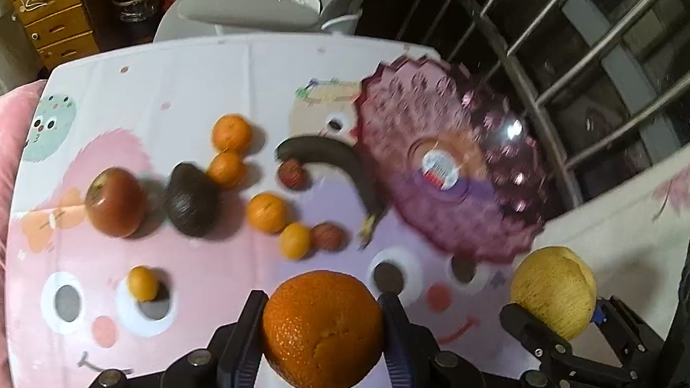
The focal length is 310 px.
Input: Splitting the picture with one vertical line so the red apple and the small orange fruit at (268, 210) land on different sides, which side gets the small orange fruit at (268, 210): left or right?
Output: right
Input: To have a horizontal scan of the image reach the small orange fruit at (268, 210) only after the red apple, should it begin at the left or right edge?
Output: left
